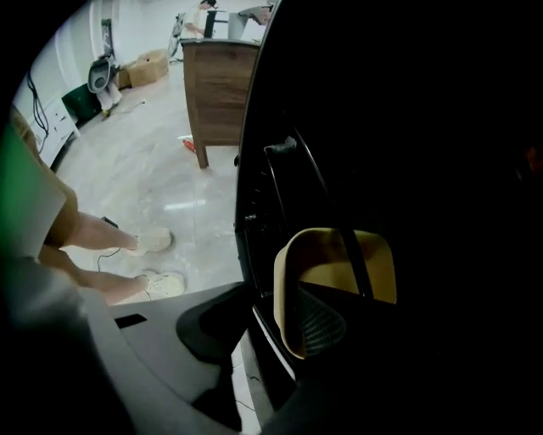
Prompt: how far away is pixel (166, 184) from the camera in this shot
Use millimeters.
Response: 779

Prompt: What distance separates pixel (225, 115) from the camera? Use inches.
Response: 21.2

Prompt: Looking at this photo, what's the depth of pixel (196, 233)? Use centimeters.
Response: 74.0

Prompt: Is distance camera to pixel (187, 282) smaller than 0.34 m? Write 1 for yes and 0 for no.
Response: 0

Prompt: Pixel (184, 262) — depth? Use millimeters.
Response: 661

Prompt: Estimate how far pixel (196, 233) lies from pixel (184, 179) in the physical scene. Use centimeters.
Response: 42.9

